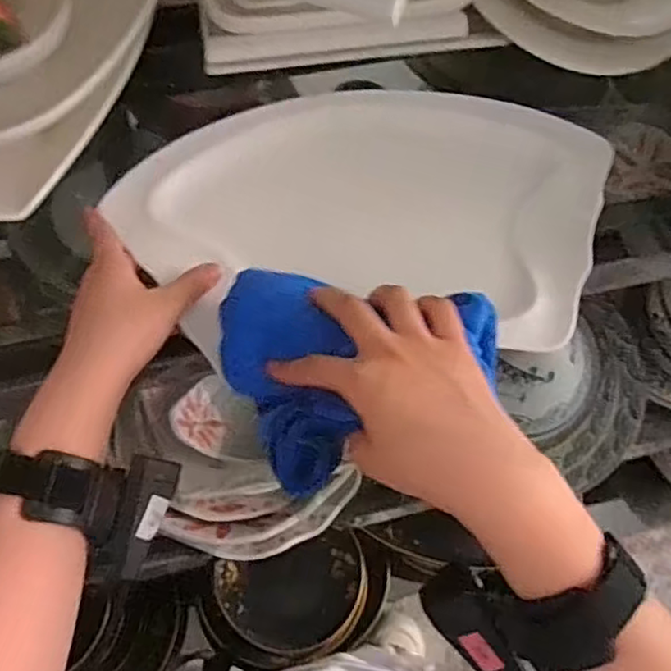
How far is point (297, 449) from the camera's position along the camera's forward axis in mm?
358

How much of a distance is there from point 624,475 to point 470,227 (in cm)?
112.2

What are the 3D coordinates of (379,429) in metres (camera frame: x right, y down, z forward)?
(0.022, 0.047, 0.329)

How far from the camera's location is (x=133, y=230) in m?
0.463

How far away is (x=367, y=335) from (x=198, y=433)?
0.338 metres

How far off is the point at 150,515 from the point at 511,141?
371 mm

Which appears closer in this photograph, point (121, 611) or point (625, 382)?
point (625, 382)

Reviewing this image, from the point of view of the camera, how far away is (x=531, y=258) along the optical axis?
478 mm

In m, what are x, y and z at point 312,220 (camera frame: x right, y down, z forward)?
(-0.017, -0.085, 0.487)

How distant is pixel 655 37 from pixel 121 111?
0.447 meters

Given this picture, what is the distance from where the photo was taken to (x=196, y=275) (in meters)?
0.436

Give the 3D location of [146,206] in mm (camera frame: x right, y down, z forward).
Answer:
(-135, -92, 472)

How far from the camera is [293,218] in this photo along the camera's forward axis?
19.18 inches

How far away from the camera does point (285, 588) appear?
3.389 feet

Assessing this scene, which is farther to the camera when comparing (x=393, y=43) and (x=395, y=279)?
(x=393, y=43)

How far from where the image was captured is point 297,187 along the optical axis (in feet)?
1.614

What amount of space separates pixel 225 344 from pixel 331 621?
0.760m

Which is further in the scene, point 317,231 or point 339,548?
point 339,548

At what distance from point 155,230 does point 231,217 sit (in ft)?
0.179

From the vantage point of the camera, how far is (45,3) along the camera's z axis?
19.25 inches

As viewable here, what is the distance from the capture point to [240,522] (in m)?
0.663

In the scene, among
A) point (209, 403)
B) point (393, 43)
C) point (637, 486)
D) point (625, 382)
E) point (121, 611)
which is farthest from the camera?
point (637, 486)

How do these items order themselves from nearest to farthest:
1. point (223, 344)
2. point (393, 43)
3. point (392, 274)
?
point (223, 344) → point (392, 274) → point (393, 43)
